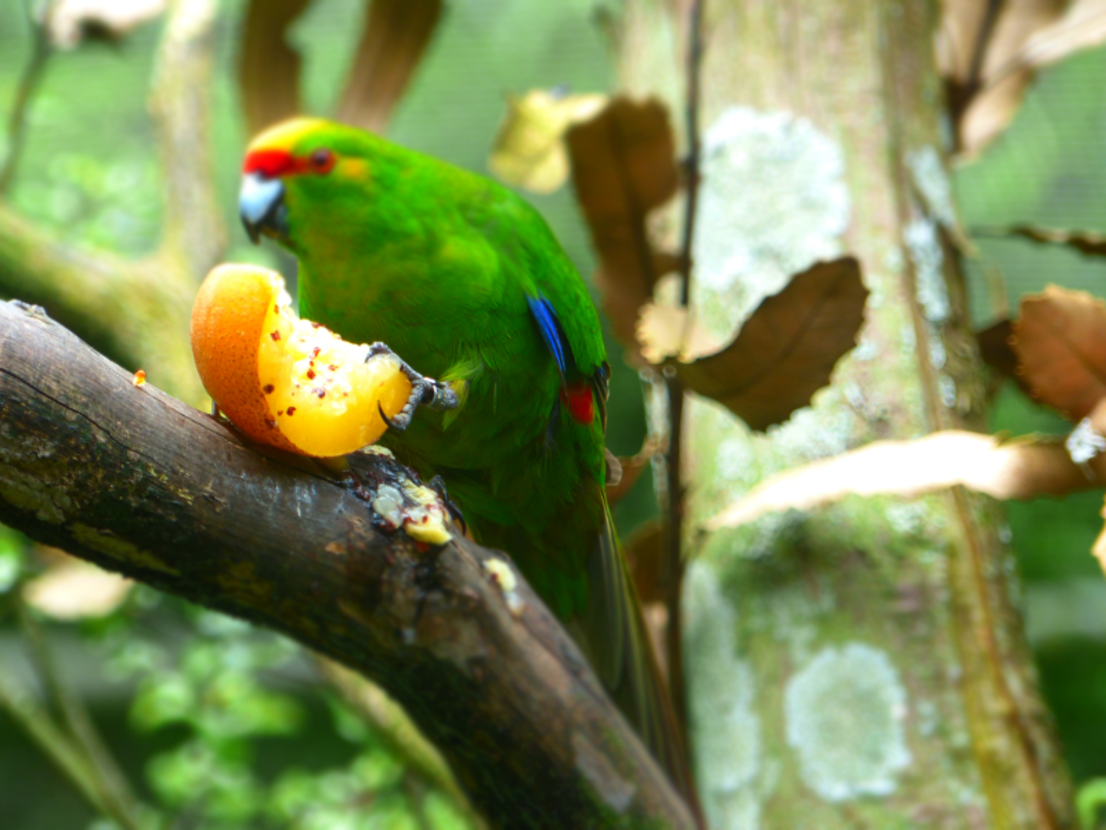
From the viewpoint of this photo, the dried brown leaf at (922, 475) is 35 centimeters away.
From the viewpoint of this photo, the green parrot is 39 centimeters away.
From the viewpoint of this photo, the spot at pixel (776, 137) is 47 centimeters away.
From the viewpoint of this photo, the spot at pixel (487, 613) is 32 centimeters away.
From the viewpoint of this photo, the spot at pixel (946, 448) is 36 centimeters away.
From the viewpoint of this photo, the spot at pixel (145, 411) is 28 centimeters away.
